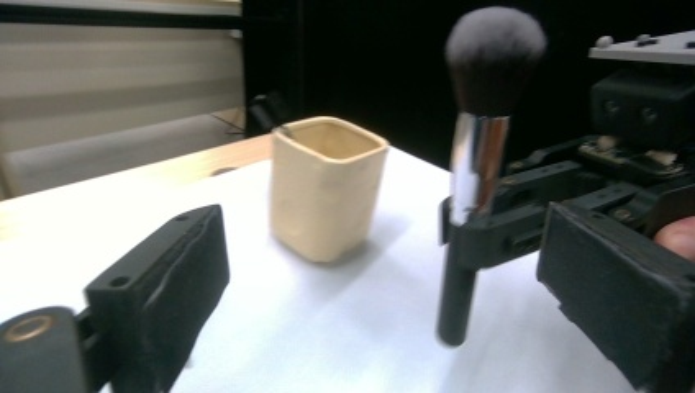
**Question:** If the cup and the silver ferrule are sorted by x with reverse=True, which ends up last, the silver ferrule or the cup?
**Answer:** The cup

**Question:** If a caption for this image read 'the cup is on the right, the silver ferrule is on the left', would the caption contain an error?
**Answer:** Yes

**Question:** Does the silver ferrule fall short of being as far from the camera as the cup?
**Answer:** Yes

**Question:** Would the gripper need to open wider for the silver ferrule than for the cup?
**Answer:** No

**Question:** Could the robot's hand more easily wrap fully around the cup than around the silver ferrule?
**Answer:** No

